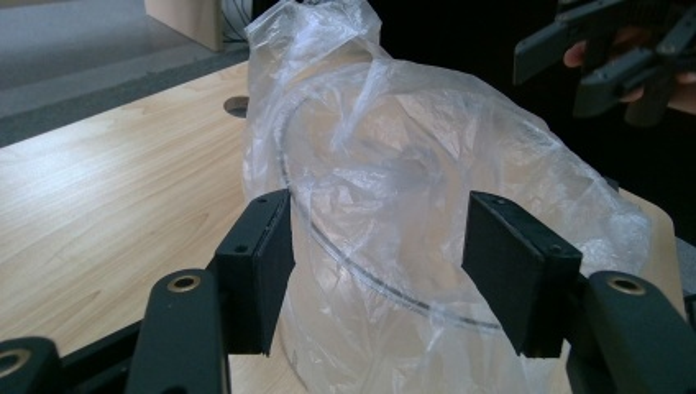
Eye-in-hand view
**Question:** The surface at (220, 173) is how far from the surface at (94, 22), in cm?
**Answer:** ~207.0cm

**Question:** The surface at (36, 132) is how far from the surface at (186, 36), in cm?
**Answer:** ~98.0cm

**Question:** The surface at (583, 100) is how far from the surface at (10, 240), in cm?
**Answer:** ~39.5cm

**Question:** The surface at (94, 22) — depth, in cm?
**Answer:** The camera is 181.4cm from the surface at (94, 22).

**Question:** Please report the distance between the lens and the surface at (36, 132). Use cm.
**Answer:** Depth: 121.0cm.

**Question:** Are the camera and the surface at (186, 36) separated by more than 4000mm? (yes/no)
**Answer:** no

